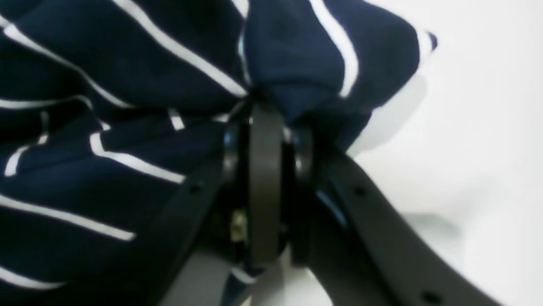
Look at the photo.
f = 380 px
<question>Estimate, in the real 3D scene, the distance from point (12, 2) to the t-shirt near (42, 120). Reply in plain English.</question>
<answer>Just about 0.045 m.</answer>
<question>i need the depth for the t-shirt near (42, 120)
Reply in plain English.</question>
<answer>0.142 m or so.</answer>
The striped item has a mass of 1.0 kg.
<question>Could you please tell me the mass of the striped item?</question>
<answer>The striped item has a mass of 1.0 kg.</answer>
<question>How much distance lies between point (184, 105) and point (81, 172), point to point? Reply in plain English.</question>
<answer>Just about 0.042 m.</answer>
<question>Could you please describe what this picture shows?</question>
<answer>A close-up shows dark navy fabric with thin white stripes, bunched up at a black gripper over a plain white surface.</answer>
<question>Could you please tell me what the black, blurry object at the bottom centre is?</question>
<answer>Probably the gripper</answer>
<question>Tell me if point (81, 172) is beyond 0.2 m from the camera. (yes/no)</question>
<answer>no</answer>
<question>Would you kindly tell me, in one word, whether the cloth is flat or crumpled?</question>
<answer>Crumpled</answer>
